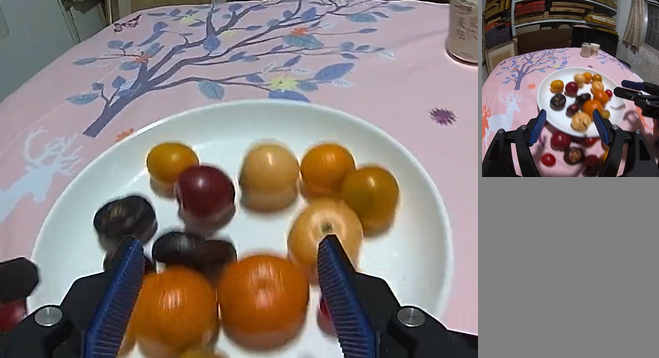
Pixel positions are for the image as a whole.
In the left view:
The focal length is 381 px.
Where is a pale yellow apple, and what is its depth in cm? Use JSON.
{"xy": [269, 174], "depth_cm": 23.4}
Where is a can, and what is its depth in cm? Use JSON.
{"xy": [469, 30], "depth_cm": 35.2}
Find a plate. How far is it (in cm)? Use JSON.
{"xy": [414, 220], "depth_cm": 20.6}
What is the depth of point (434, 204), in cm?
19.7
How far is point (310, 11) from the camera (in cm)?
54.9
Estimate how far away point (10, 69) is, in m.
1.274
